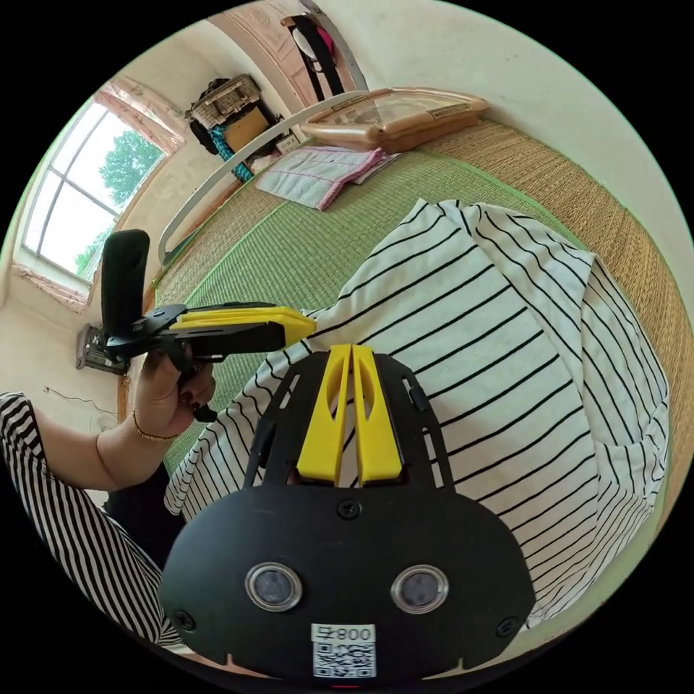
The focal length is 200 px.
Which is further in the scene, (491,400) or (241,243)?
(241,243)

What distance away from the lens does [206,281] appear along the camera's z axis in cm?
38.8

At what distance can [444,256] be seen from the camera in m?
0.19

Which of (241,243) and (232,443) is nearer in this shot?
(232,443)

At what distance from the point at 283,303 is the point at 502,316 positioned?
0.891ft

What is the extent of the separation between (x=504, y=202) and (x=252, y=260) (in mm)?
431

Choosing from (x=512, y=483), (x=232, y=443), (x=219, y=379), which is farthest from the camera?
(x=219, y=379)

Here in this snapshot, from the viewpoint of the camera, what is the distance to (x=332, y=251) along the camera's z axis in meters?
0.27

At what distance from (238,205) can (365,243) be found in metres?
0.48

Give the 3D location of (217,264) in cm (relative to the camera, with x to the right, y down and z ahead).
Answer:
(-31.2, -20.7, 38.9)

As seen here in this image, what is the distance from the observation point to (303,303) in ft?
0.87

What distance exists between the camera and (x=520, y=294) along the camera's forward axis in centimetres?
15.4

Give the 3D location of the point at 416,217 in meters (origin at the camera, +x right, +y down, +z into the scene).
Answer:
(0.082, -0.168, 0.213)

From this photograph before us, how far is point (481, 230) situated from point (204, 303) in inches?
19.85

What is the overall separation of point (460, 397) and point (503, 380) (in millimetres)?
43

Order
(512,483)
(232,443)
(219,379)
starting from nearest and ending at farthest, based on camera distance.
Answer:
(512,483) < (232,443) < (219,379)

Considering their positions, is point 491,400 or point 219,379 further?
point 219,379

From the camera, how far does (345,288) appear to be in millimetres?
230

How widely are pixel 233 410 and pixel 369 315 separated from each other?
0.21 m

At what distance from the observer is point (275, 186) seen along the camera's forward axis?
0.38 m

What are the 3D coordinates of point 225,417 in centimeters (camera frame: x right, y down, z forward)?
(-16.7, 8.7, 23.6)

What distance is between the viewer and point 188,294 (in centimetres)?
41.2

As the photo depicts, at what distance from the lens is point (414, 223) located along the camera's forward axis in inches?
8.33
